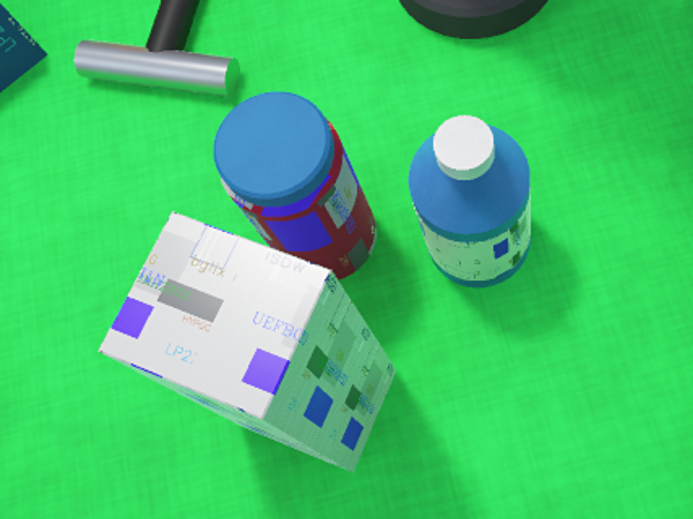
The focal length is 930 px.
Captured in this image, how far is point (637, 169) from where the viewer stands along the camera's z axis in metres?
0.583

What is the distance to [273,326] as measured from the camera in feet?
1.259

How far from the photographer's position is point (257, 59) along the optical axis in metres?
0.663

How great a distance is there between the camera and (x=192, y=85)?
2.111 feet

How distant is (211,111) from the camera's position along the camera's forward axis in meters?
0.655

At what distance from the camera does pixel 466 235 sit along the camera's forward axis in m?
0.490

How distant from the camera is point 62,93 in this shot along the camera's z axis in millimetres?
682

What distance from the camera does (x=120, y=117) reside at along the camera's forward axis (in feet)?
2.188

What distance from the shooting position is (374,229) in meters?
0.588
